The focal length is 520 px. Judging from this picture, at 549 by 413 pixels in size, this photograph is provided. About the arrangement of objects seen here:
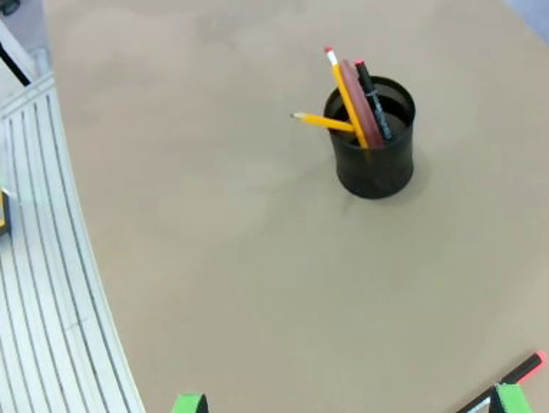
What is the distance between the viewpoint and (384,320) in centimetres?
46.9

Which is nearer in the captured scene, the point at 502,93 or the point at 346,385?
the point at 346,385

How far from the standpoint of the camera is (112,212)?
59.4cm

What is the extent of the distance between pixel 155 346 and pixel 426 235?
29.5 centimetres

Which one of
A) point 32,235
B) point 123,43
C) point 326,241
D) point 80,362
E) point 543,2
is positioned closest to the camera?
point 326,241

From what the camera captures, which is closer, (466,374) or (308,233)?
(466,374)

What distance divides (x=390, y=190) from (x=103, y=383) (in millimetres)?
452

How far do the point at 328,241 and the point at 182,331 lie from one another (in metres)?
0.17

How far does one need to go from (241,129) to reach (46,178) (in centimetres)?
41.6

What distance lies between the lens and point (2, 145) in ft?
2.94

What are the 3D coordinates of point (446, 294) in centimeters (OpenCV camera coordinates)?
(16.1, 8.2, 46.6)

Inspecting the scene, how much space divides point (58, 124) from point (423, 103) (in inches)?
25.16

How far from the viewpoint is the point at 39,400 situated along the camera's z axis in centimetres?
66.0

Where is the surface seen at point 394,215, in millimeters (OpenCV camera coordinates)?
(121, 9, 514)

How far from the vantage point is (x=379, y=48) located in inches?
24.26

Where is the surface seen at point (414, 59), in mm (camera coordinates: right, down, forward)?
(165, -180, 597)

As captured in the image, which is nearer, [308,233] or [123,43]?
[308,233]

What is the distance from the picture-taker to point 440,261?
1.580 feet

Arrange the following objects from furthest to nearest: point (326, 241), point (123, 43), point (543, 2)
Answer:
point (543, 2), point (123, 43), point (326, 241)

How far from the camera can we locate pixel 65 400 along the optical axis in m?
0.65

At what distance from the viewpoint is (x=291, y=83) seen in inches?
24.32

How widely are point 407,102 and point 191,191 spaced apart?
258 mm

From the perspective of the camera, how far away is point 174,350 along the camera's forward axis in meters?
0.50
